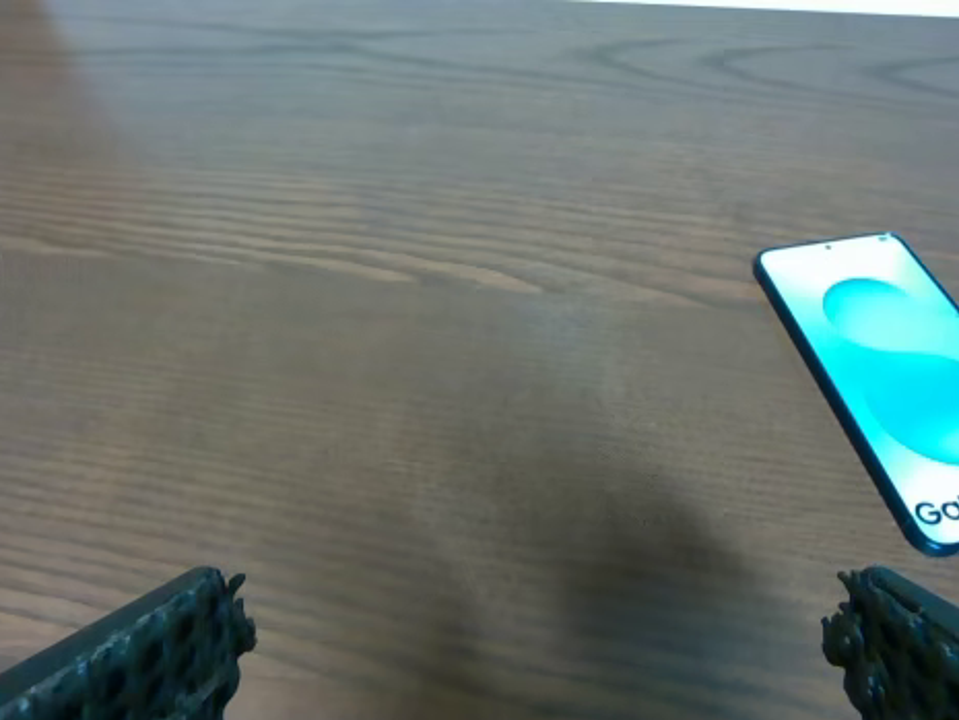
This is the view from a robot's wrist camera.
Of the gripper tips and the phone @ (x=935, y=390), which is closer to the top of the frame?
the phone @ (x=935, y=390)
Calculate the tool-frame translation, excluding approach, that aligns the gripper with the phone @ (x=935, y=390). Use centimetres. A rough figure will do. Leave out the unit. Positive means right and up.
(16, -5)
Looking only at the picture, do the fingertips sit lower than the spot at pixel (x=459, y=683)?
no
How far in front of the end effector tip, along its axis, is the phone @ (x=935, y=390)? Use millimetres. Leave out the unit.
162
